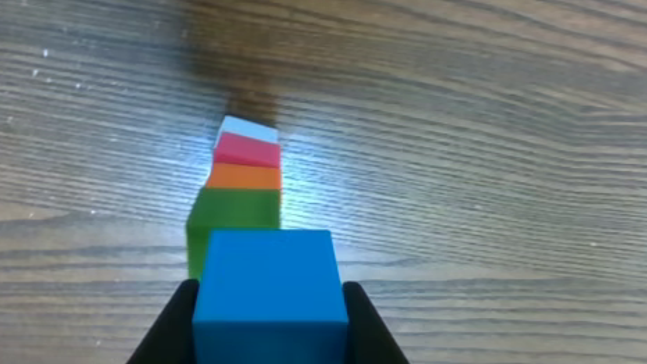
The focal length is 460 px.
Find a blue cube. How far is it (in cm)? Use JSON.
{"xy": [271, 323], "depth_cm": 7.8}
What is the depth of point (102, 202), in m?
0.23
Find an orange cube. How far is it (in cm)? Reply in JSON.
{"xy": [231, 175], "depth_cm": 15.8}
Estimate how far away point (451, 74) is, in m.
0.21
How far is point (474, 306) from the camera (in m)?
0.25
